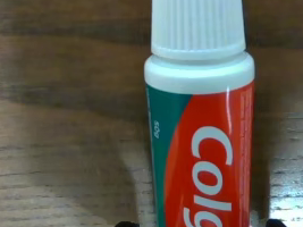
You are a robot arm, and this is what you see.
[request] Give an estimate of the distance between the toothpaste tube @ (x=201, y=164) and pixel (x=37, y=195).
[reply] 5.1 centimeters
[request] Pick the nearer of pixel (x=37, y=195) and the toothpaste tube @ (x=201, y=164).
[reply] The toothpaste tube @ (x=201, y=164)
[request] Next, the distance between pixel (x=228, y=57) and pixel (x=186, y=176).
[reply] 2.6 centimeters
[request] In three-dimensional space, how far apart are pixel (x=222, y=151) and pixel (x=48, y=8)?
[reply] 5.0 centimeters
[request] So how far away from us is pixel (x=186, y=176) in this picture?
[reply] 7.7 centimeters
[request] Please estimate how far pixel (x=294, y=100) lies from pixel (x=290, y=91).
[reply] 0.3 centimeters
